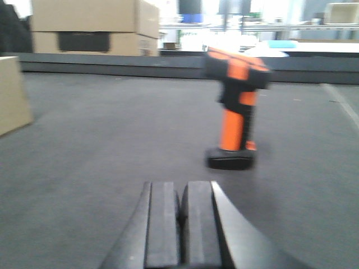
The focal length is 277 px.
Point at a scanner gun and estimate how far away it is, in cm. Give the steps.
Pixel: (235, 112)
Opposite edges: (218, 168), (240, 53)
Apparent size = √((240 - 218)² + (168 - 53)²) = 117 px
Actual size ≈ 18.1 cm
Depth = focal length × actual size / apparent size = 277 × 18.1 / 117 = 42.9 cm
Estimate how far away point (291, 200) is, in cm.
37.0
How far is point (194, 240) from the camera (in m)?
0.08
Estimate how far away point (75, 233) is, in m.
0.32
